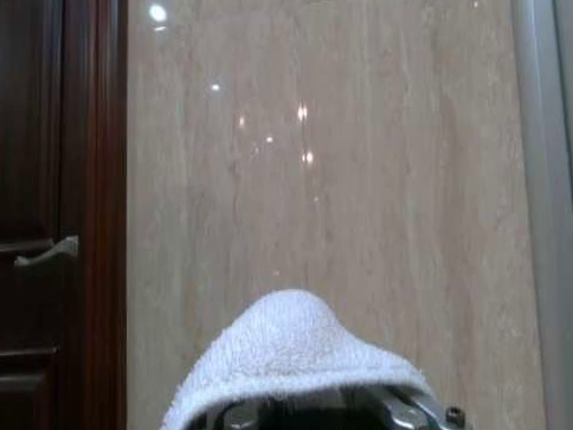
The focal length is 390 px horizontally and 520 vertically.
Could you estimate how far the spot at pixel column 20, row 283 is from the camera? about 65.9 cm
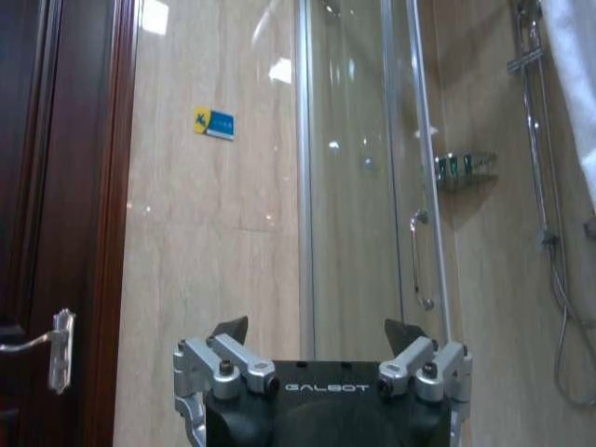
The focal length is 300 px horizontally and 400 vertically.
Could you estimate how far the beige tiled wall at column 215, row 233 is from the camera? about 88.4 cm
